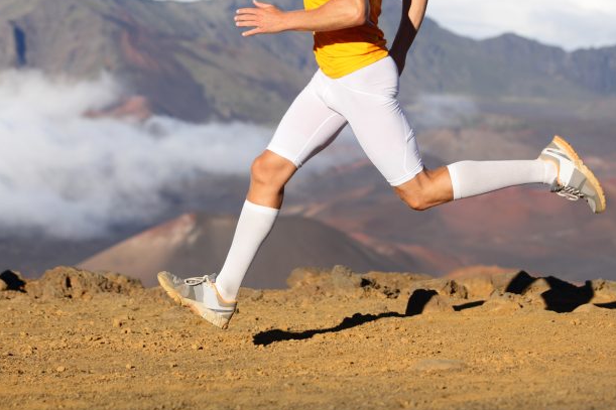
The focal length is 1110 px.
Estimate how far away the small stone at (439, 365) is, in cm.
750.4
